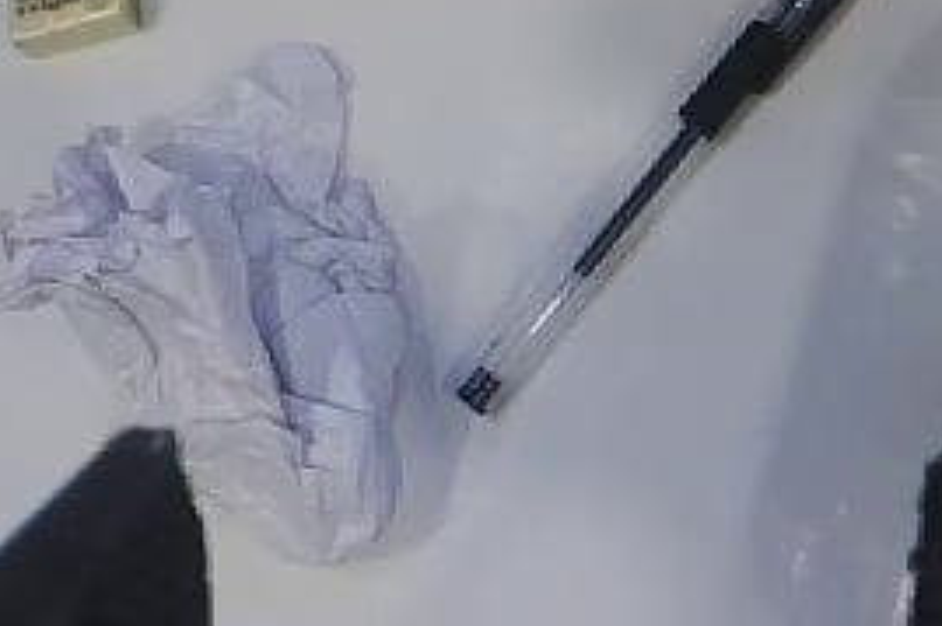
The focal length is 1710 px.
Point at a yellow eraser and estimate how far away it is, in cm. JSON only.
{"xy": [71, 1], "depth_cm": 45.1}
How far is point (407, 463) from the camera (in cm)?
39.3
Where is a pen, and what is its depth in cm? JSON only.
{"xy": [681, 155], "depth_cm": 40.1}
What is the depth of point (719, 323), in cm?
38.8
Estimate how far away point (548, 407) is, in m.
0.390
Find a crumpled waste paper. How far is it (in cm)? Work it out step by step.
Pixel: (246, 288)
Edges: (107, 371), (410, 273)
Size in pixels = √((410 − 107)² + (371 − 273)²) = 318 px
Real size ≈ 7.3 cm
Distance from the camera = focal length × real size / size in pixels = 1710 × 7.3 / 318 = 39.3 cm
